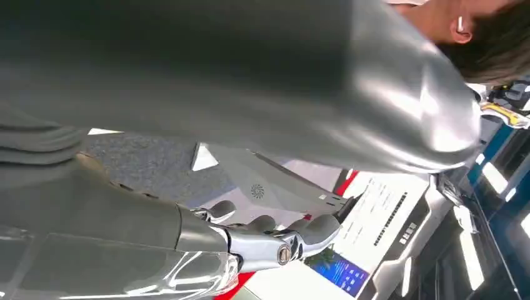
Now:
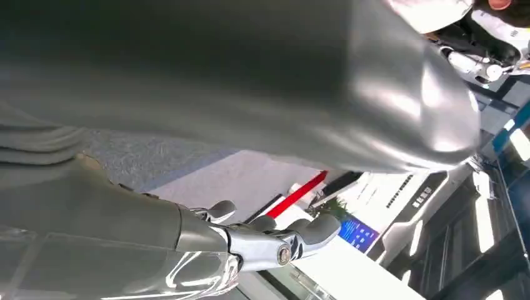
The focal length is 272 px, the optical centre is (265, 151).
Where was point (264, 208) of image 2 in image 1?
hidden
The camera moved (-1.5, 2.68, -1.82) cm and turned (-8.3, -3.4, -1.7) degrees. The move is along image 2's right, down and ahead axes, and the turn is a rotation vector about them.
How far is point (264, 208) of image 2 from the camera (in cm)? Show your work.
Same point in image 1: hidden, so can't triangulate
Depth ≈ 388.0 cm
